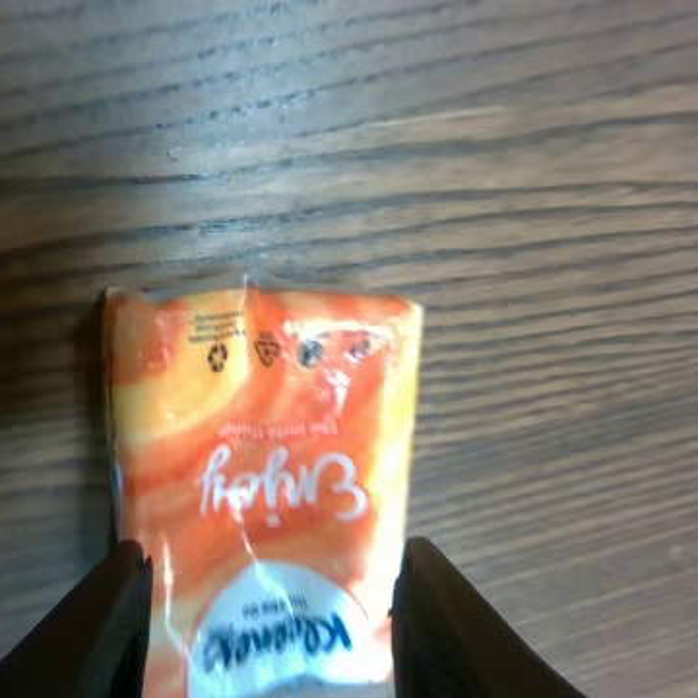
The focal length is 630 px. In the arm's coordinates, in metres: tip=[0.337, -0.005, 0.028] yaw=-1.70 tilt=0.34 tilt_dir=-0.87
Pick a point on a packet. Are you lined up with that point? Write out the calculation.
Packet: pixel (270, 590)
Where the gripper would land: (241, 537)
Error right in the image ≈ 0.005 m
Error up in the image ≈ -0.010 m
Image right, in the arm's axes = (cos(yaw), sin(yaw)) = (cos(-1.70), sin(-1.70)) = (-0.129, -0.992)
Image up, in the arm's axes = (-sin(yaw), cos(yaw)) = (0.992, -0.129)
Move = error right × image right + error up × image up = 0.005 × (-0.129, -0.992) + (-0.010) × (0.992, -0.129) = (-0.011, -0.004) m
New position = tip + move = (0.337, -0.005) + (-0.011, -0.004) = (0.326, -0.009) m
Length of the move = √((-0.011)² + (-0.004)²) = 0.012 m
Lined up (within 0.02 m)? 0.012 < 0.02, so yes
